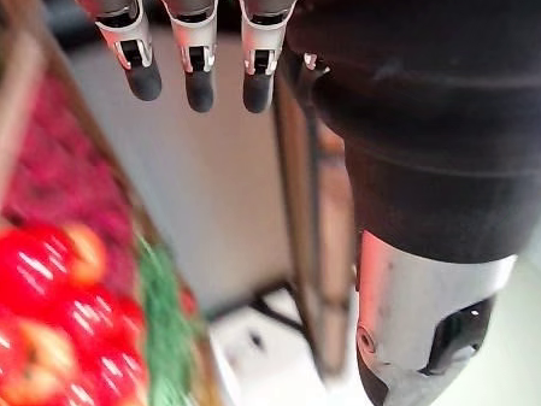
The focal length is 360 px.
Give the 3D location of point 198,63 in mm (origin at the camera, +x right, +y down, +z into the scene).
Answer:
(-34, -65, 165)

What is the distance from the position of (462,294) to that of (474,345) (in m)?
0.02

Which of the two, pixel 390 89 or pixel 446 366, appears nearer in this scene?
pixel 390 89

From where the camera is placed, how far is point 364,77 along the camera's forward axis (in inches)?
2.50

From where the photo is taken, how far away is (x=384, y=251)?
0.09 meters

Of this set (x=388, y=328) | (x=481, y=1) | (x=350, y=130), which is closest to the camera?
(x=481, y=1)

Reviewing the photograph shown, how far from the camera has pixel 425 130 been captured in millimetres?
63

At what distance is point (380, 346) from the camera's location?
104 millimetres

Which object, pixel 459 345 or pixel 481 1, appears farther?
pixel 459 345

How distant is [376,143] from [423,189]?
13 mm

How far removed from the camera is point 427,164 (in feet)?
0.22

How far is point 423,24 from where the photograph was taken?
51mm

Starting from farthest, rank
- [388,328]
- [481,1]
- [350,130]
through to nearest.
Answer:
1. [388,328]
2. [350,130]
3. [481,1]

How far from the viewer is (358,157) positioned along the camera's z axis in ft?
0.25

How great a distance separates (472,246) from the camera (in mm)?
77

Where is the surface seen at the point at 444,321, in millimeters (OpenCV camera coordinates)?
(41, 28, 91)

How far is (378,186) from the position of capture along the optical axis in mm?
77

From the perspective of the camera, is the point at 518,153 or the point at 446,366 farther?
the point at 446,366

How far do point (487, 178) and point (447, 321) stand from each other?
40 millimetres

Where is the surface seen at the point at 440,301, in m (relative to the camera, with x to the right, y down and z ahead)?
(0.039, 0.023, 0.088)

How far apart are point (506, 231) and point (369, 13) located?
5.0 cm

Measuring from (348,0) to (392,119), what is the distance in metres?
0.02

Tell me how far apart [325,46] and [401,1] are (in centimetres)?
1.4
